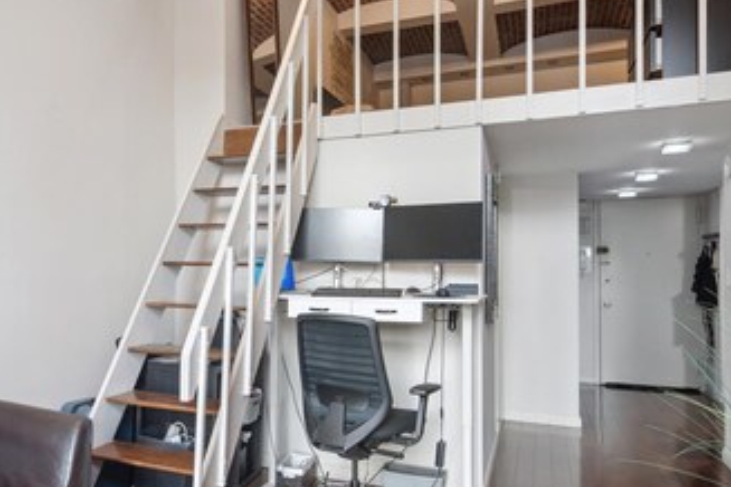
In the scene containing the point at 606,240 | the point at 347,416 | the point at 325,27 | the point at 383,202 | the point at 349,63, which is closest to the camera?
the point at 347,416

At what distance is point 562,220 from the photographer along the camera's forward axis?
547cm

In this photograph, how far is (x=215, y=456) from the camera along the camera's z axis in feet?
8.25

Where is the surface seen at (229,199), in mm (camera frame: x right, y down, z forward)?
(-945, -289, 4121)

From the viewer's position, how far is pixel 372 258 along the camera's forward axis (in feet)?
12.0

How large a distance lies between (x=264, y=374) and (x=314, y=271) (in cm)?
73

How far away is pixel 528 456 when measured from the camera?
4.52 metres

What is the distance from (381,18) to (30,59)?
2.43m

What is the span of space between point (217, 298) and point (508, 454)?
7.81ft

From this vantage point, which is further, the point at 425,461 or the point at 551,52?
the point at 551,52

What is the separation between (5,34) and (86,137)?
0.70 metres

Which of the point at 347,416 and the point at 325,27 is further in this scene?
the point at 325,27

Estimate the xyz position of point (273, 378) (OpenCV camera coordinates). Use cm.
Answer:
(-60, 87, 387)

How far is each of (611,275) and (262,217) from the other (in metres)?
5.22

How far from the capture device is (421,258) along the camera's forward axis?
3590mm

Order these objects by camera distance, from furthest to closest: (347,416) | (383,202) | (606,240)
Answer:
(606,240) > (383,202) > (347,416)

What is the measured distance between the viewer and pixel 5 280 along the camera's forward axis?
2718 millimetres

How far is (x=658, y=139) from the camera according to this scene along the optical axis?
4.42m

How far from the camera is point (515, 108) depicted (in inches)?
144

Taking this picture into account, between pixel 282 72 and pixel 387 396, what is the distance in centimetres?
195

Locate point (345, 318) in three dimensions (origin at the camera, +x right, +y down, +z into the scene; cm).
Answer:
(-11, 35, 284)

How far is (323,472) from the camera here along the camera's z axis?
379 cm

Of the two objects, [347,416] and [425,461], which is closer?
[347,416]
